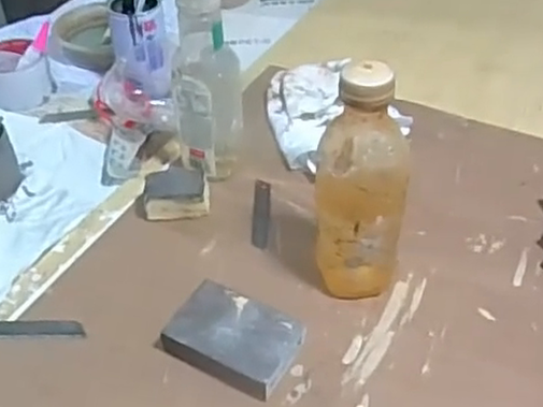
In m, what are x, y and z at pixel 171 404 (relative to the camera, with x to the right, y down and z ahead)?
(-0.078, 0.156, 0.558)

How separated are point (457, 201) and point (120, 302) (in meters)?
0.347

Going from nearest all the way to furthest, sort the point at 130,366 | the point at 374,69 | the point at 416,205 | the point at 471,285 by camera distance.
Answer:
1. the point at 374,69
2. the point at 130,366
3. the point at 471,285
4. the point at 416,205

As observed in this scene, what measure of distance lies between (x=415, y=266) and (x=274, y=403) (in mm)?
198

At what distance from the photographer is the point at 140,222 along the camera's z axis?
2.359 ft

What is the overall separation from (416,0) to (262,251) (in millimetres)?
601

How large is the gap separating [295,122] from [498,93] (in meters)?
0.268

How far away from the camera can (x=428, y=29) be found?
1038mm

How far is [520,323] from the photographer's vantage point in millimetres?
620

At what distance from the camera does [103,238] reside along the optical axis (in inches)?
27.83

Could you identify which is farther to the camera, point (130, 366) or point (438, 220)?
point (438, 220)

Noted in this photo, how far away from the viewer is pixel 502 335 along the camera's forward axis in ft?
2.007

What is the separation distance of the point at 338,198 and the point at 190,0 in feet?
0.750

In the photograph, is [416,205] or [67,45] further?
[67,45]

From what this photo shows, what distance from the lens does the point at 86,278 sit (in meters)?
0.668

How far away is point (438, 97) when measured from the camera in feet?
2.960

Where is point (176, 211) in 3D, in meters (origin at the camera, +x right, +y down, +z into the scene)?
(-0.093, 0.007, 0.710)

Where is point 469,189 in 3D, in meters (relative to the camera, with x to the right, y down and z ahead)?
(0.204, -0.014, 0.748)

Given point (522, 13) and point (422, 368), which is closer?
point (422, 368)

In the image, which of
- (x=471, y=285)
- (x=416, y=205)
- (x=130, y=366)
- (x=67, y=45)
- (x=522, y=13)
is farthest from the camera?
(x=522, y=13)

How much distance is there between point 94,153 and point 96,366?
1.062 feet

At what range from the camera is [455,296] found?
64.6 centimetres

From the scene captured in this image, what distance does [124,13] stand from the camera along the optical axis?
0.849 m
